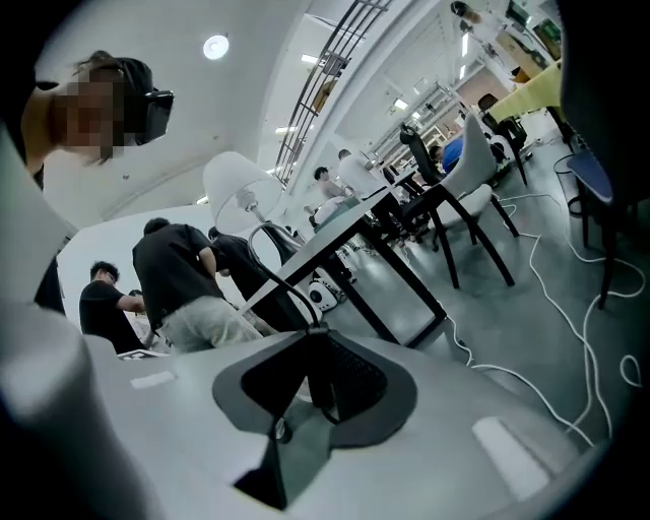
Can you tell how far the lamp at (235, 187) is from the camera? 0.30 m
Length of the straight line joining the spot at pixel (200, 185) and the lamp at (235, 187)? 6.08 m
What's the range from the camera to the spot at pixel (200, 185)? 4.22 m
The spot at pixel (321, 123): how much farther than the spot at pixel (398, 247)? 0.63 m
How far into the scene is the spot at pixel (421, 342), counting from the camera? 0.68 m
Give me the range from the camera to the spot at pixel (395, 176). 2.97 m
